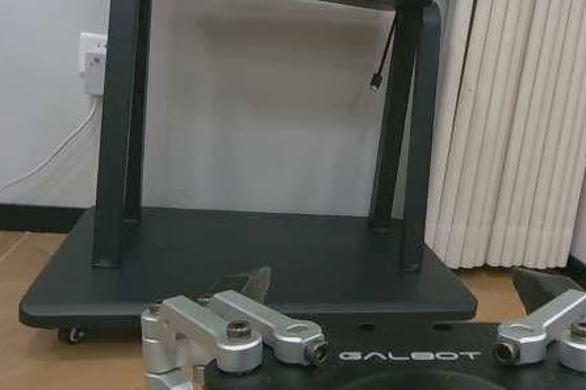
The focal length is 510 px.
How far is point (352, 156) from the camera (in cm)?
119.8
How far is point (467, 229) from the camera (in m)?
1.094
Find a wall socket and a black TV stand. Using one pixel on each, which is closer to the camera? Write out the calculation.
Wall socket: pixel (91, 43), depth ≈ 102.3 cm
Black TV stand: pixel (129, 255), depth ≈ 86.2 cm
Comparison: 86.2 < 102.3
Answer: black TV stand
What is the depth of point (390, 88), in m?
1.071
